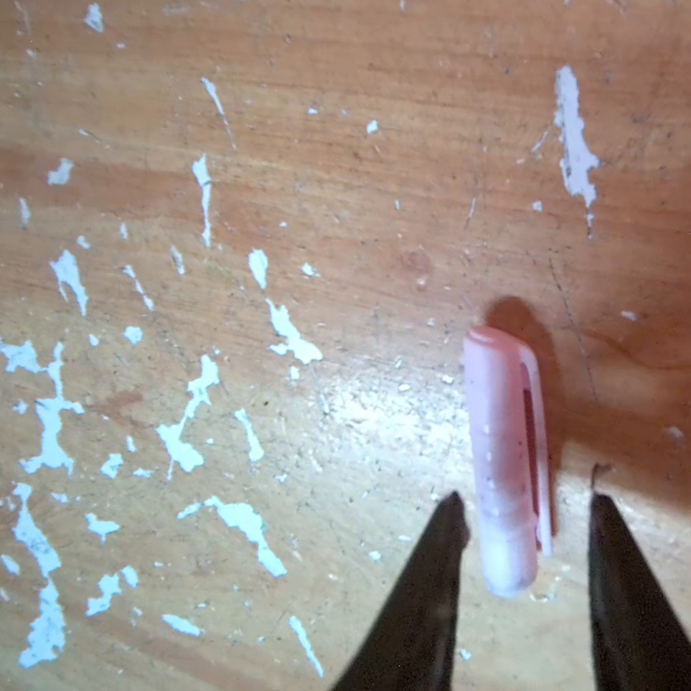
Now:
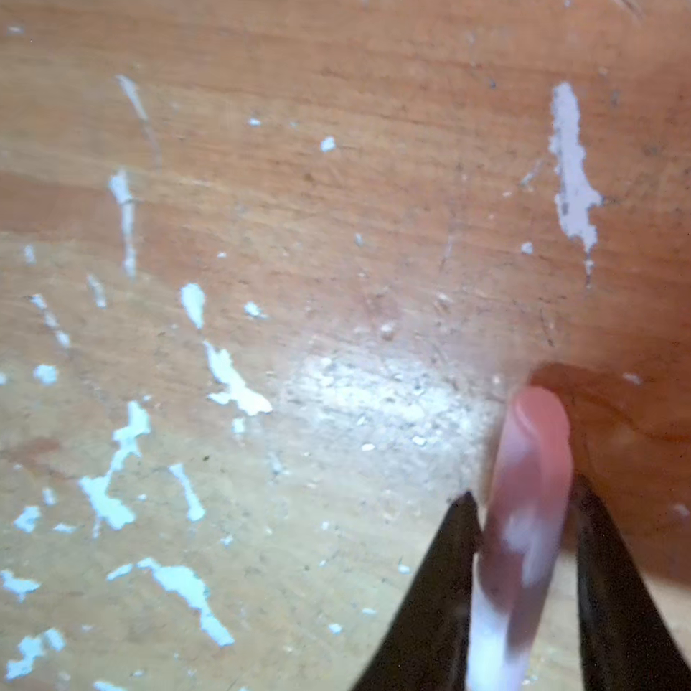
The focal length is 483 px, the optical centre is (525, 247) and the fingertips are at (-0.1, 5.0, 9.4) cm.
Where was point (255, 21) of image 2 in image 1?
[314, 29]
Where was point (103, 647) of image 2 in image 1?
[172, 582]
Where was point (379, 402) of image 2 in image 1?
[414, 347]
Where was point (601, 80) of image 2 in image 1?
[596, 62]
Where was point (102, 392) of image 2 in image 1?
[179, 349]
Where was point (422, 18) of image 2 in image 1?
[449, 19]
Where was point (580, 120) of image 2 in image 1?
[579, 97]
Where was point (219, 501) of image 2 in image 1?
[276, 442]
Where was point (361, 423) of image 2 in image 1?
[398, 366]
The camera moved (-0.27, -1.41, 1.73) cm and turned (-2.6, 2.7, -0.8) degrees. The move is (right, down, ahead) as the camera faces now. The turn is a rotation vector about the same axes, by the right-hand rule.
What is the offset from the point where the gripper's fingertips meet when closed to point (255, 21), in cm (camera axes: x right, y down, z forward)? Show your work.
Match in image 1: (314, 29)
Lens distortion: small
Corrected for the turn = (314, 29) rotated by (2.6, -2.7, 0.8) degrees = (285, -6)
Parallax in x = 285 − 255 = 30 px
Pixels from centre = 285 − 525 = -240 px
Depth = (focal length × move right − pixels from centre × move ahead) ÷ parallax = (483 × (-0.27) − (-240) × 1.73) ÷ 30 = (-130.41 − (-415.2)) ÷ 30 = 284.79 ÷ 30 = 9.5 cm
Right of the camera ≈ -5.3 cm
Down from the camera ≈ -4.2 cm
From the fingertips = (right, down, depth) − fingertips = (-5.3, -4.2, 9.5) − (-0.1, 5.0, 9.4) = (-5.2, -9.2, 0.1) cm
Between the fingers? no
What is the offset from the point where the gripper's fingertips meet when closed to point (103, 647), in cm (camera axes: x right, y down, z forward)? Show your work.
Match in image 1: (172, 582)
Lens distortion: small
Corrected for the turn = (172, 582) rotated by (2.6, -2.7, 0.8) degrees = (143, 557)
Parallax in y = 557 − 647 = -90 px
Pixels from centre = 557 − 247 = 310 px
Depth = (focal length × move down − pixels from centre × move ahead) ÷ parallax = (483 × (-1.41) − 310 × 1.73) ÷ (-90) = (-681.03 − 536.3) ÷ (-90) = -1217.33 ÷ (-90) = 13.5 cm
Right of the camera ≈ -11.8 cm
Down from the camera ≈ 10.5 cm
From the fingertips = (right, down, depth) − fingertips = (-11.8, 10.5, 13.5) − (-0.1, 5.0, 9.4) = (-11.7, 5.5, 4.1) cm
Between the fingers? no
